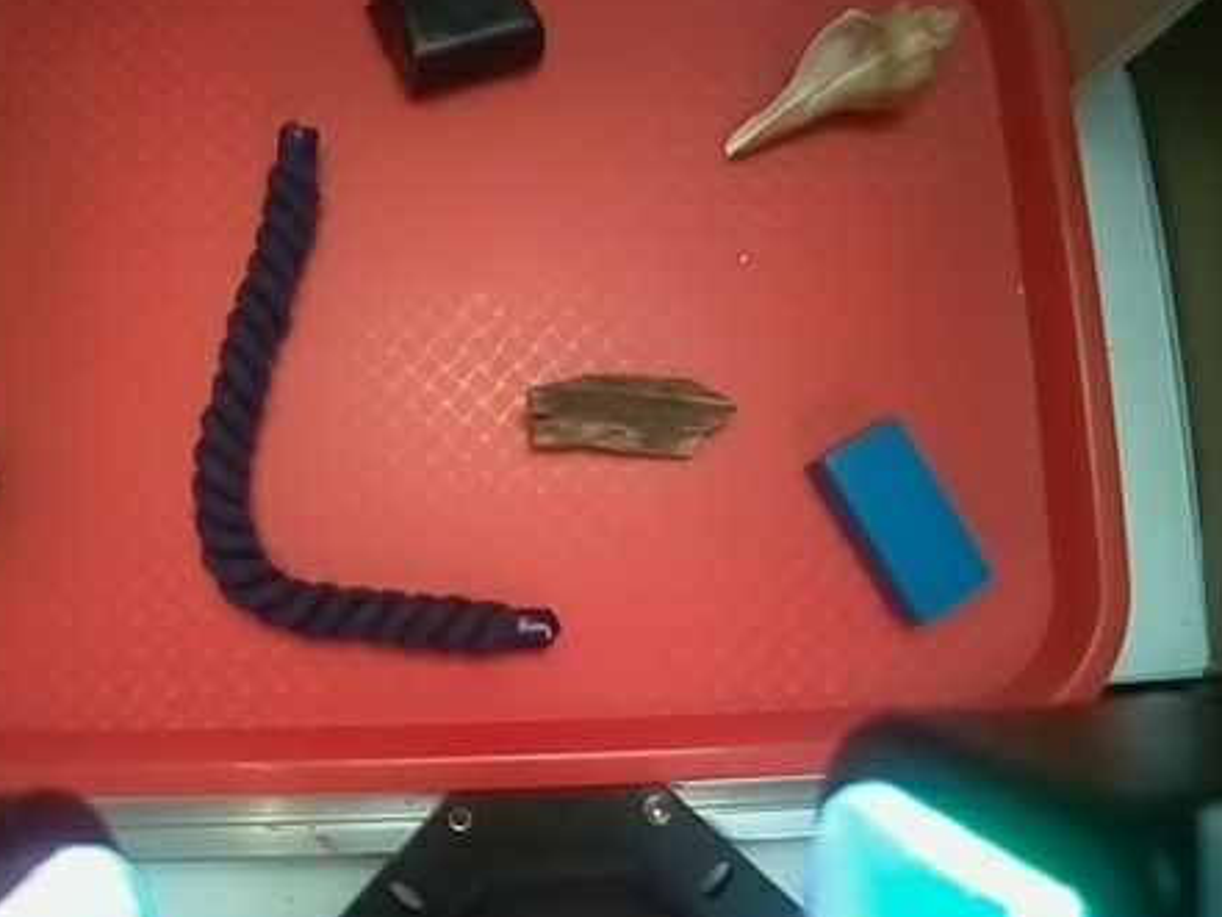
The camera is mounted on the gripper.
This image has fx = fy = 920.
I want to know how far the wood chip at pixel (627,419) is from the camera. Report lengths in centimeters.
Approximately 27.0 centimeters.
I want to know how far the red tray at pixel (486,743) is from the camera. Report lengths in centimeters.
Approximately 26.7 centimeters.
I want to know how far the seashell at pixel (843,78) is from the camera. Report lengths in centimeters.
Approximately 28.1 centimeters.
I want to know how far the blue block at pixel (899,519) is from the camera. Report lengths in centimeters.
Approximately 27.1 centimeters.
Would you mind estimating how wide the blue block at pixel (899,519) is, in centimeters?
Approximately 3.2 centimeters.
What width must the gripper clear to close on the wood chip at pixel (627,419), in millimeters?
Approximately 24 millimeters.
